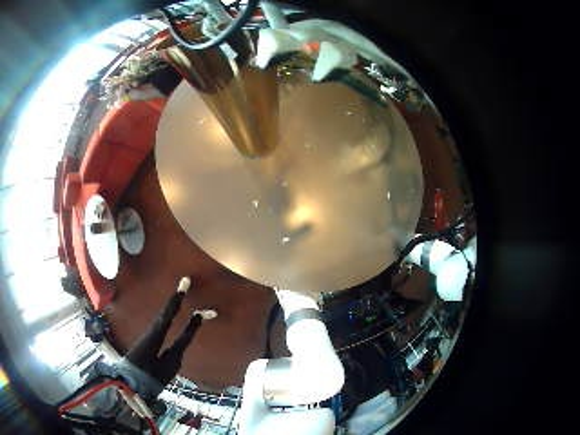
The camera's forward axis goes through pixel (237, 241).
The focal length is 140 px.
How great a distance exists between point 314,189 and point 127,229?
1942 mm

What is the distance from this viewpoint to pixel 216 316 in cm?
141.6

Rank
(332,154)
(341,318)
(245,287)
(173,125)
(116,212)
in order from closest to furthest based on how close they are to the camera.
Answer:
(332,154) → (173,125) → (341,318) → (245,287) → (116,212)

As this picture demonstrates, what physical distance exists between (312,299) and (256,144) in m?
0.389

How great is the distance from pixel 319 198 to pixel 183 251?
1.322 meters

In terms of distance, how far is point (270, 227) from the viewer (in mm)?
314

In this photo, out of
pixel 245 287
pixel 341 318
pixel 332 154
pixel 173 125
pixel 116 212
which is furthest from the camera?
pixel 116 212

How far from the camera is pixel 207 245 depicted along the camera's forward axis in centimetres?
36.5

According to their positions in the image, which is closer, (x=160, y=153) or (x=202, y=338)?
(x=160, y=153)

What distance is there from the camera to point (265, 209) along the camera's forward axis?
308 millimetres

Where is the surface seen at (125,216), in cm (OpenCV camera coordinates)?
(-140.7, -32.1, 143.3)

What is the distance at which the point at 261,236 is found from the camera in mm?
324

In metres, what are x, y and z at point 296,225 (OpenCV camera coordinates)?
(0.142, -0.037, 0.298)

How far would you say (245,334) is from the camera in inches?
54.36

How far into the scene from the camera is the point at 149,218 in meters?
1.390

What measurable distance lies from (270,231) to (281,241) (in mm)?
37

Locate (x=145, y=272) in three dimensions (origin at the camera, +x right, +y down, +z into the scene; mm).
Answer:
(-1178, 413, 1564)

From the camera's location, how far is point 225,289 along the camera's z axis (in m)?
1.328

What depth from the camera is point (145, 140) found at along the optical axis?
37.36 inches

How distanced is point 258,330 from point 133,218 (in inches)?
78.04

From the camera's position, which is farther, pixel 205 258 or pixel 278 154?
pixel 205 258

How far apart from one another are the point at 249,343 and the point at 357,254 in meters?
1.658
